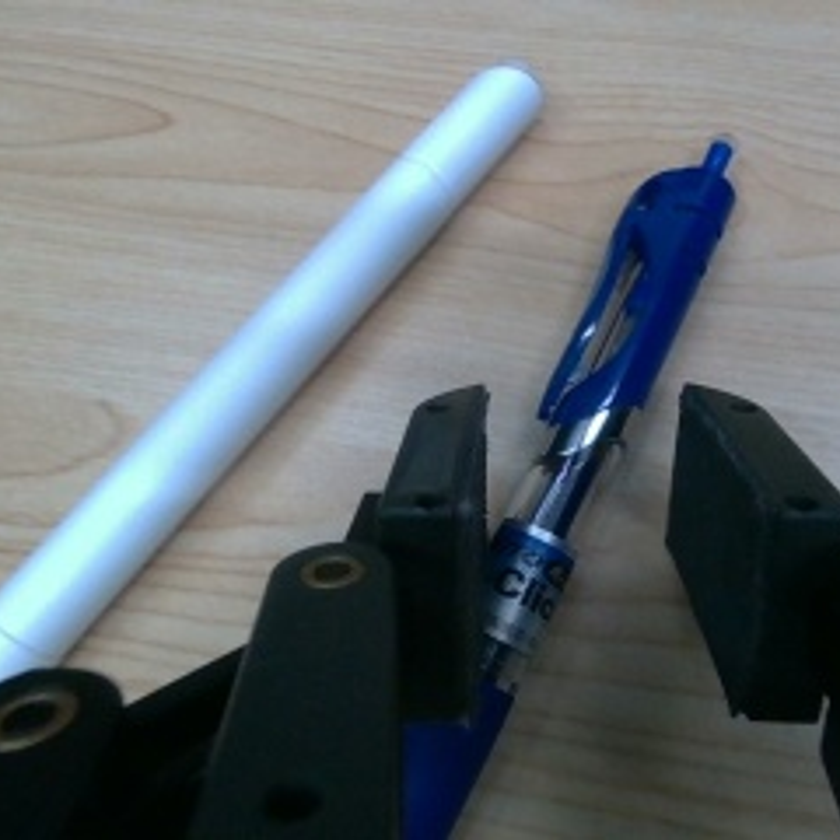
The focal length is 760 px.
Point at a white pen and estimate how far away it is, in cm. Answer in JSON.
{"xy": [19, 635], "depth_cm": 10.1}
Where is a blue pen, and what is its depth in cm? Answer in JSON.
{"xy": [680, 204], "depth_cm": 10.5}
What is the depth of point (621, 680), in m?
0.103
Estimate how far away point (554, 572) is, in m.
0.087
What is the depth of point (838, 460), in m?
0.113
